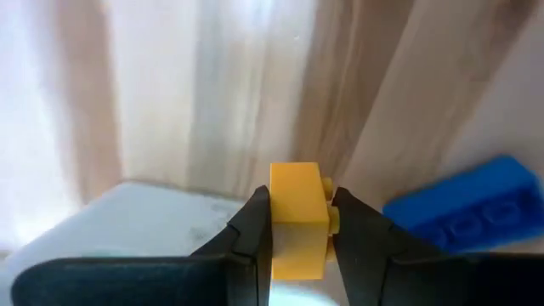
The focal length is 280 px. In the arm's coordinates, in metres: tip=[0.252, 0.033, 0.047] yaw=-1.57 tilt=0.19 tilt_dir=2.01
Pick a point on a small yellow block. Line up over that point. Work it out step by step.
Small yellow block: pixel (299, 209)
Going straight down, the gripper lands at: (299, 203)
Gap right in the picture ≈ 0.001 m
Gap up in the picture ≈ 0.008 m (measured parallel to the ground, though from here the point appears below the landing spot)
Picture right, in the arm's axes = (cos(yaw), sin(yaw)) = (cos(-1.57), sin(-1.57)) = (0.001, -1.000)
Picture up, in the arm's axes = (-sin(yaw), cos(yaw)) = (1.000, 0.001)
Move = gap right * picture right + gap up * picture up = 0.001 * (0.001, -1.000) + 0.008 * (1.000, 0.001) = (0.008, -0.001) m
Target = tip + move = (0.252, 0.033) + (0.008, -0.001) = (0.260, 0.032) m
Length of the move = sqrt(0.008^2 + (-0.001)^2) = 0.008 m
Lined up already (within 0.02 m)? 0.008 < 0.02, so yes
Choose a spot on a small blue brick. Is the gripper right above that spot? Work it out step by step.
Small blue brick: pixel (477, 212)
Going straight down, the gripper lands at: (299, 203)
Gap right in the picture ≈ 0.079 m
Gap up in the picture ≈ -0.012 m
Picture right, in the arm's axes = (cos(yaw), sin(yaw)) = (cos(-1.57), sin(-1.57)) = (0.001, -1.000)
Picture up, in the arm's axes = (-sin(yaw), cos(yaw)) = (1.000, 0.001)
Move = gap right * picture right + gap up * picture up = 0.079 * (0.001, -1.000) + (-0.012) * (1.000, 0.001) = (-0.012, -0.079) m
Target = tip + move = (0.252, 0.033) + (-0.012, -0.079) = (0.240, -0.046) m
Length of the move = sqrt((-0.012)^2 + (-0.079)^2) = 0.080 m
Lined up (within 0.02 m)? 0.080 >= 0.02, so no
